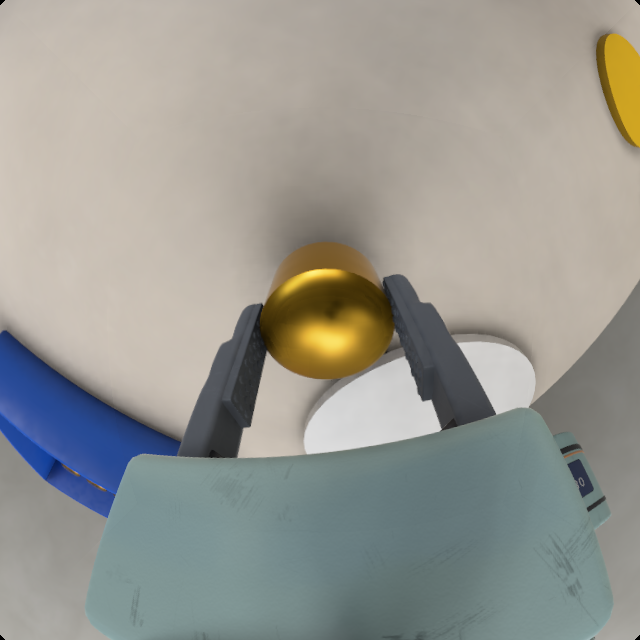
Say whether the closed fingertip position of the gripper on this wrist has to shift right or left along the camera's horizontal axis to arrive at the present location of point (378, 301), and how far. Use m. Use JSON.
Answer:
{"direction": "right", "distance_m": 0.020}

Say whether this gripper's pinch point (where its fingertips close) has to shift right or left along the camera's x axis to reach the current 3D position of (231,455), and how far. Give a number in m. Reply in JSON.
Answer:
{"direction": "left", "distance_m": 0.030}

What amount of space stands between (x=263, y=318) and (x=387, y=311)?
51mm

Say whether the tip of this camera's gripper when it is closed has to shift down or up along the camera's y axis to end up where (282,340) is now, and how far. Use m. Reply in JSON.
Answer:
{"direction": "down", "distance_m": 0.021}

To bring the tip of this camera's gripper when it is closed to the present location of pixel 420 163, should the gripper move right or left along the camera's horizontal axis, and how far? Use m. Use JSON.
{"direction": "right", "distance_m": 0.054}

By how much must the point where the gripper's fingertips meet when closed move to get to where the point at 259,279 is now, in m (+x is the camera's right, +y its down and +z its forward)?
(-0.041, -0.014, 0.034)

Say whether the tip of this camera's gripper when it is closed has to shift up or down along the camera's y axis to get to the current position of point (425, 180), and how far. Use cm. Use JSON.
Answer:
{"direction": "up", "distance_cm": 6.8}

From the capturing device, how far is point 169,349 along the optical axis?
0.202m

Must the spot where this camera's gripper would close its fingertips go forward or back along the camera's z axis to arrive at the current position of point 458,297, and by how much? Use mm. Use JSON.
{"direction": "forward", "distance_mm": 41}

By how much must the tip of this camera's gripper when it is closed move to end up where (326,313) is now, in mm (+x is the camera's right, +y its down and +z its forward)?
(0, 9, -30)

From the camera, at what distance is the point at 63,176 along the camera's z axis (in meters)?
0.115

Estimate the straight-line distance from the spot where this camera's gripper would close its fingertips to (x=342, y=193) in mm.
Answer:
59

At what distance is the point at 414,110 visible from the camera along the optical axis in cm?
11.0

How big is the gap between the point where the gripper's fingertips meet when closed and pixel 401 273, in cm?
6.1

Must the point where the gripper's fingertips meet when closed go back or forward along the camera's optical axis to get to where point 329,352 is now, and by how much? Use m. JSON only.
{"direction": "back", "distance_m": 0.019}

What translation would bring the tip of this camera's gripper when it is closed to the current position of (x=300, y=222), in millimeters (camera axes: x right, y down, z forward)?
(-13, -44, 14)

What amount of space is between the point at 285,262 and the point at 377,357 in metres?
0.061

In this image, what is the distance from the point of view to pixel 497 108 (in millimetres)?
101

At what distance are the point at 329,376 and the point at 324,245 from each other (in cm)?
6.1

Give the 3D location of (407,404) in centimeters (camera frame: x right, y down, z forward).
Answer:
(7.4, 7.2, 21.4)
